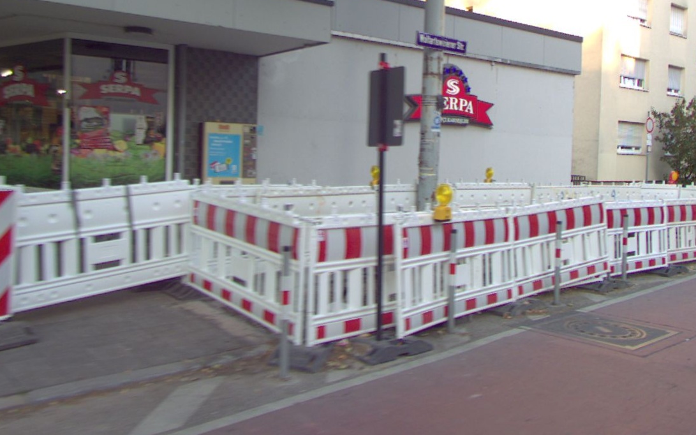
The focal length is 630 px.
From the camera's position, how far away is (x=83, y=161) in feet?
28.8

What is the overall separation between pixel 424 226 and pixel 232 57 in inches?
225

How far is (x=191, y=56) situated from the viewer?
31.4 ft

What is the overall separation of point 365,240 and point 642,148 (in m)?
26.4

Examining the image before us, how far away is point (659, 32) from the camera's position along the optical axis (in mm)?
28441

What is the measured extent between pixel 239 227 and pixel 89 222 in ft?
4.57

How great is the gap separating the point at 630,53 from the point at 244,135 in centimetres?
2298

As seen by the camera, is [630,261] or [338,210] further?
[630,261]

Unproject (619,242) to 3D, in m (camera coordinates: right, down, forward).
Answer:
(3.68, 0.31, 8.80)

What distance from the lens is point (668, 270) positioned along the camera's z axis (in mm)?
9562

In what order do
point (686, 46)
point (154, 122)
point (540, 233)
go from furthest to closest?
point (686, 46) → point (154, 122) → point (540, 233)

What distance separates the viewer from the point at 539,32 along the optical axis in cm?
1459

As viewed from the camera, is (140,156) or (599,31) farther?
(599,31)

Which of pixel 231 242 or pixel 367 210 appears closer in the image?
pixel 231 242

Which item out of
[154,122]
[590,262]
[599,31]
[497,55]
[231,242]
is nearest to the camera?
[231,242]

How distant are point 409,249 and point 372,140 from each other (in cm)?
680

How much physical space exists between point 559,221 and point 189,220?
13.7ft

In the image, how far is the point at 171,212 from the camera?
6523mm

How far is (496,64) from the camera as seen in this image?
13.9m

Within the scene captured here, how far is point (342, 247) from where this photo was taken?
16.9ft

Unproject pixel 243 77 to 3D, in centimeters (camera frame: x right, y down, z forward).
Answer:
(-171, -220, 1014)

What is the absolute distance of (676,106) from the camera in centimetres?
2831

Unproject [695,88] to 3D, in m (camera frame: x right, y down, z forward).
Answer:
(16.80, -6.04, 31.01)
